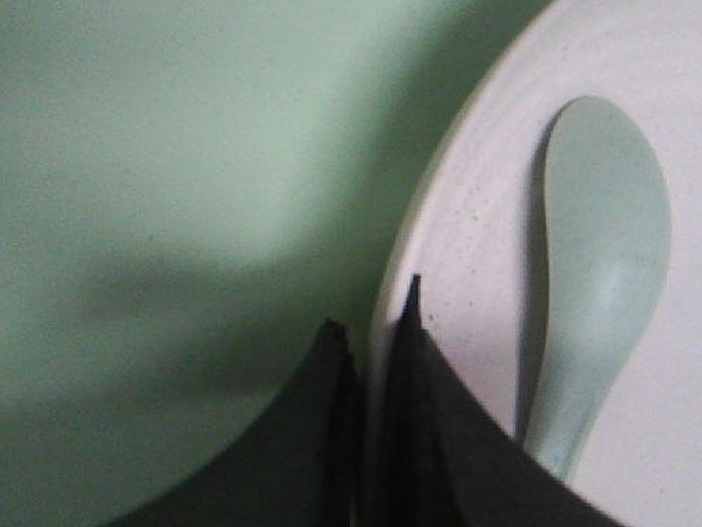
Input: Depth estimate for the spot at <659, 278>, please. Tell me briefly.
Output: Roughly 16.2 cm from the viewpoint.
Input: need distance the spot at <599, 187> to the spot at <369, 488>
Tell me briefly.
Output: 8.7 cm or so.
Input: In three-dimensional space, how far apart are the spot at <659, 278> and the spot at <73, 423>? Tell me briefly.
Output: 13.0 cm or so.
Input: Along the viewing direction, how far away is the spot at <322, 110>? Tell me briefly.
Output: 13.9 cm, roughly.
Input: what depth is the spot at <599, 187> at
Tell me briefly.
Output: Estimated at 15.5 cm.
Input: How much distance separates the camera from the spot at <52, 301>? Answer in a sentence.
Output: It's about 11.2 cm away.
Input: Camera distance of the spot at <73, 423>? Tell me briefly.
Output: Roughly 11.4 cm from the viewpoint.
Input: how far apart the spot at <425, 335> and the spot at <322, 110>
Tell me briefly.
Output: Around 5.4 cm.
